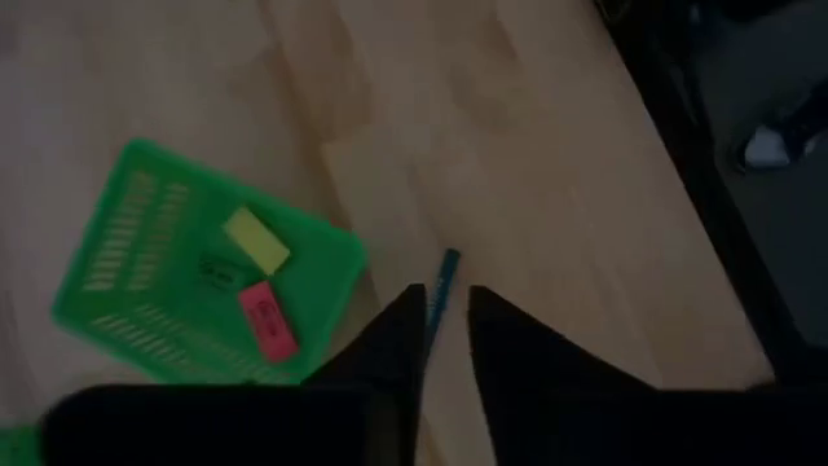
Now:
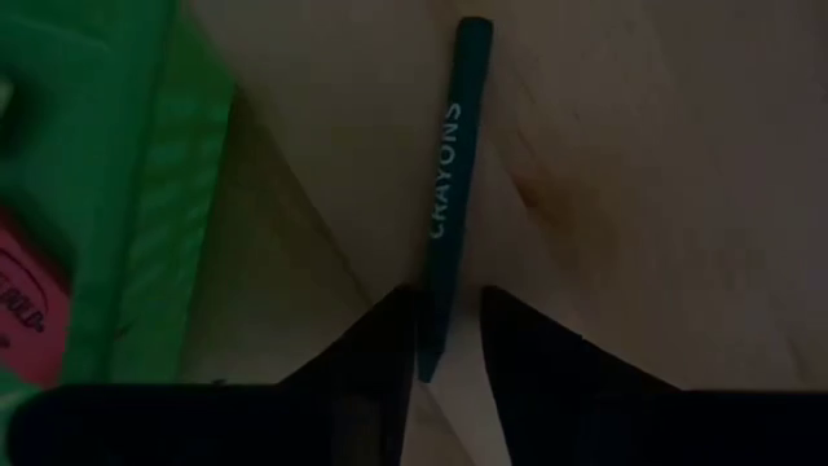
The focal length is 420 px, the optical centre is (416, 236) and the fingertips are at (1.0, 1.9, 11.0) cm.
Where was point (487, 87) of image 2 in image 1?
[454, 273]
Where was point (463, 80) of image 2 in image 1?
[445, 270]
